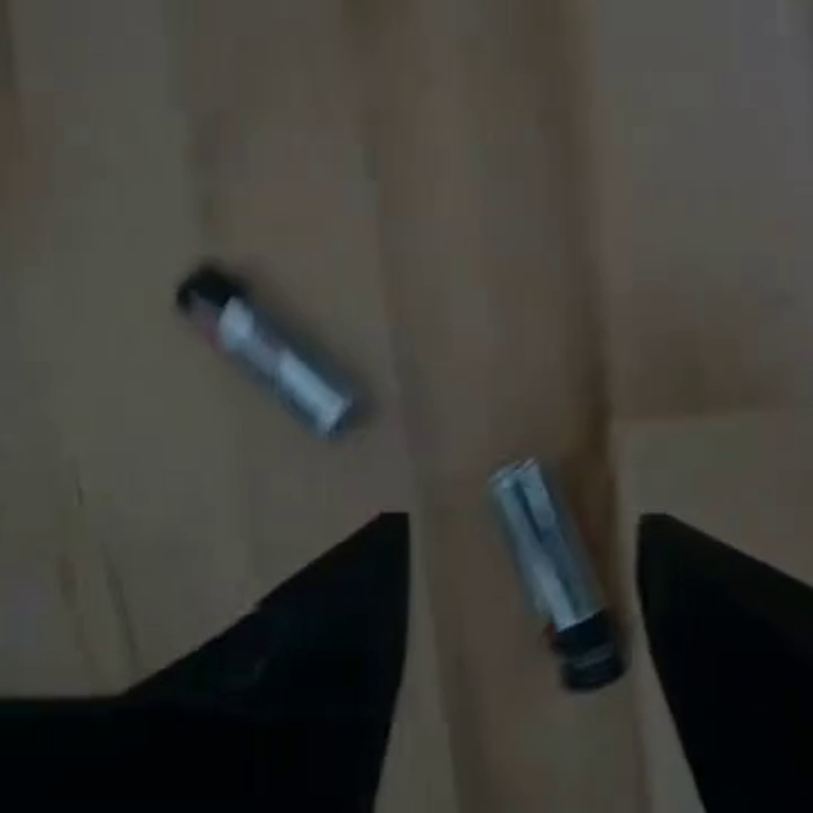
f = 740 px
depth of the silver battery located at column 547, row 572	0.143 meters
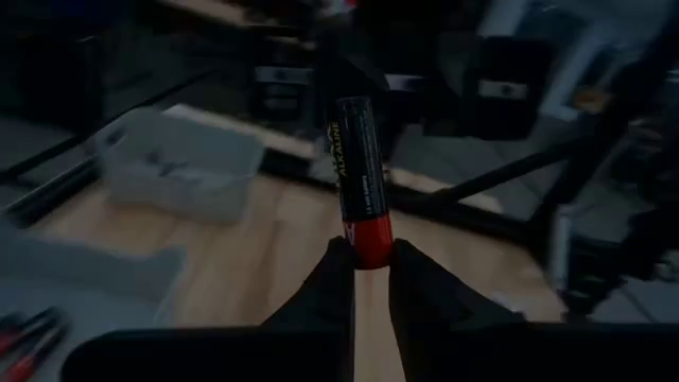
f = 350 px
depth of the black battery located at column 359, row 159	0.104 meters
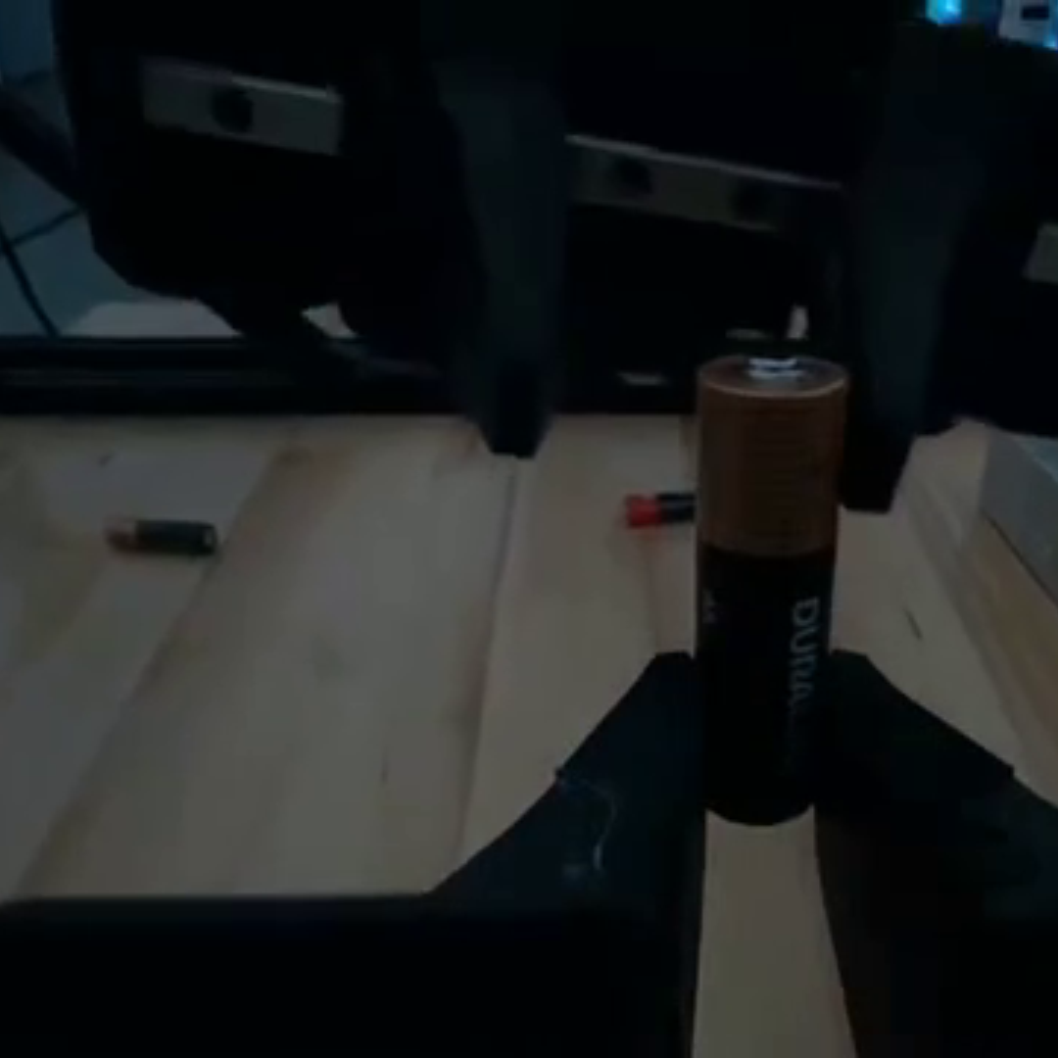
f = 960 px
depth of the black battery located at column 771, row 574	0.091 meters
